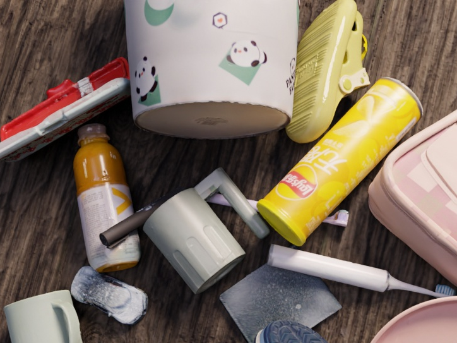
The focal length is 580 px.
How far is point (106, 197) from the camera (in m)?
0.708
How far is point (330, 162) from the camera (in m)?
0.638
